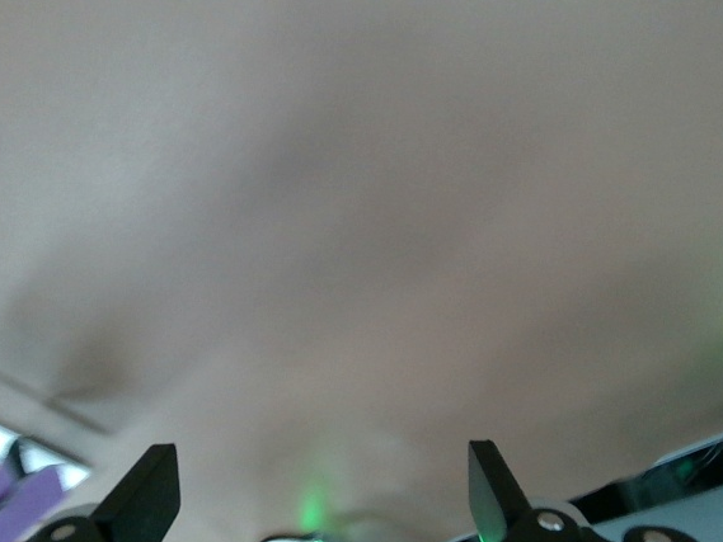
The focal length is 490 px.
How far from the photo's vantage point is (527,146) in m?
0.491

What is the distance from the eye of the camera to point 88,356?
0.704m

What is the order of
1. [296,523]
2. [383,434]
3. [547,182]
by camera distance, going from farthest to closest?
[296,523], [383,434], [547,182]

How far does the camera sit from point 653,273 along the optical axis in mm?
576

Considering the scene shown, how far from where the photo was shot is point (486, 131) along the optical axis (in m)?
0.484

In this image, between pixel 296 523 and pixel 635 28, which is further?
pixel 296 523

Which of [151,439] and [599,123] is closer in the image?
[599,123]

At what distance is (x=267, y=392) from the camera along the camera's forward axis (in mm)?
734

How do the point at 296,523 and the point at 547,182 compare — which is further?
the point at 296,523

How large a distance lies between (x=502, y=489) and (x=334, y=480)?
82.4cm

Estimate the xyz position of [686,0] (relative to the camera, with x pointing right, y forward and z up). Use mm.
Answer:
(272, 409, 227)

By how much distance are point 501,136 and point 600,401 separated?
0.448 meters

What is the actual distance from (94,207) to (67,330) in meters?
0.222

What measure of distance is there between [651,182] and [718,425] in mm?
465

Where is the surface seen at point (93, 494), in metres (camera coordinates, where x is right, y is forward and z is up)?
(-0.520, 0.942, -0.434)

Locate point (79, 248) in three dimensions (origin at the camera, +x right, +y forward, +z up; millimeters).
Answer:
(-342, 588, 28)

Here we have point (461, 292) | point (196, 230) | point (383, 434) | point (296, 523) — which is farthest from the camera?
point (296, 523)

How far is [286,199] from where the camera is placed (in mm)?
540

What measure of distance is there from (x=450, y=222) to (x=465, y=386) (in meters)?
0.277

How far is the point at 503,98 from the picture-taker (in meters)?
0.464

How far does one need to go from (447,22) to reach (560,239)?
0.268m

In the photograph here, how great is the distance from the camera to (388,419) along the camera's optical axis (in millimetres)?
760

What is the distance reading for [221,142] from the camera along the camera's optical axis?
0.504 metres
